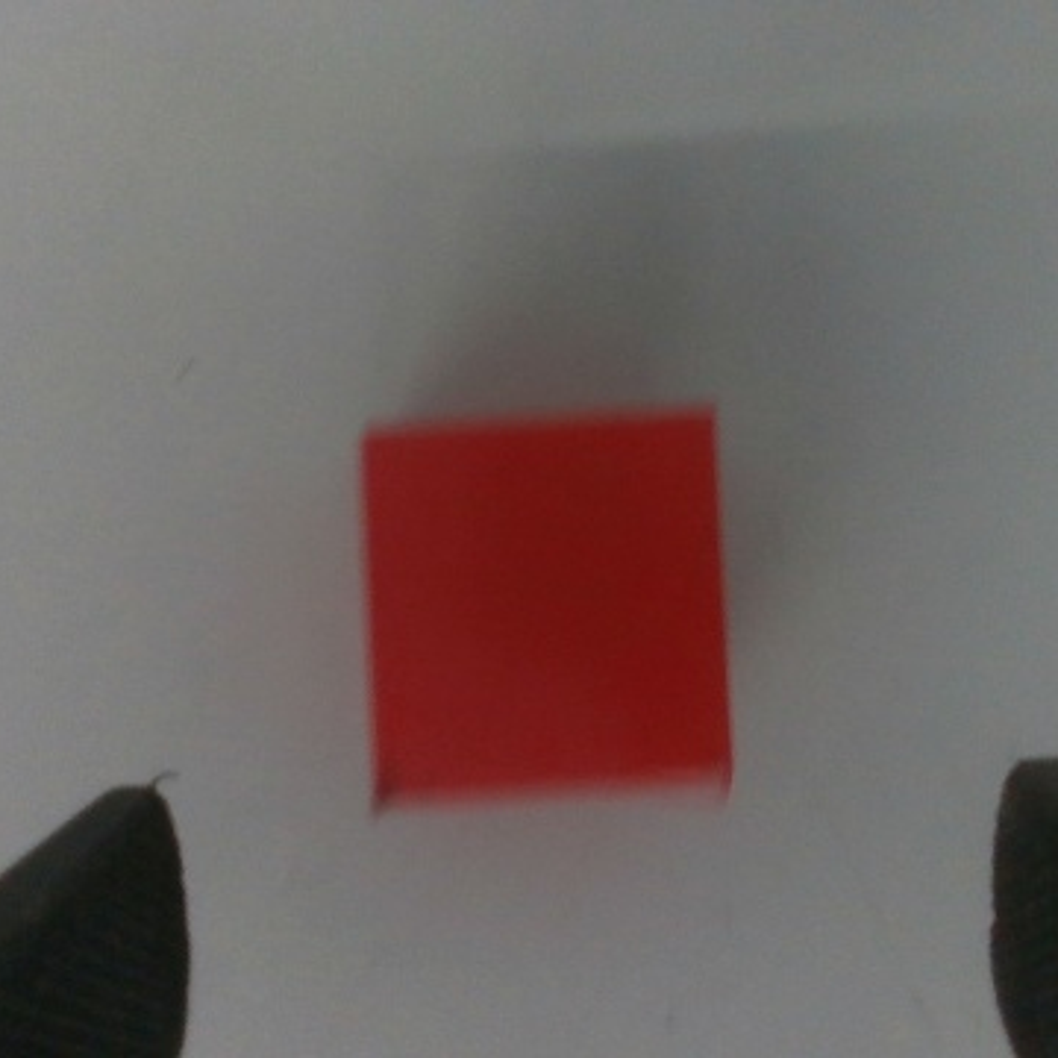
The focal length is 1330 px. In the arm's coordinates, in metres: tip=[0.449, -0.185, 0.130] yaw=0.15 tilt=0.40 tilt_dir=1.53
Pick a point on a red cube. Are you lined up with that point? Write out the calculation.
Red cube: pixel (542, 539)
Going straight down, the gripper lands at: (554, 756)
Gap right in the picture: about 0.000 m
Gap up in the picture: about 0.028 m
Picture right, in the arm's axes = (cos(yaw), sin(yaw)) = (cos(0.15), sin(0.15)) = (0.989, 0.149)
Picture up, in the arm's axes = (-sin(yaw), cos(yaw)) = (-0.149, 0.989)
Move = gap right * picture right + gap up * picture up = 0.000 * (0.989, 0.149) + 0.028 * (-0.149, 0.989) = (-0.004, 0.028) m
New position = tip + move = (0.449, -0.185) + (-0.004, 0.028) = (0.445, -0.157) m
Length of the move = sqrt((-0.004)^2 + 0.028^2) = 0.028 m
Lined up (within 0.02 m)? 0.028 >= 0.02, so no
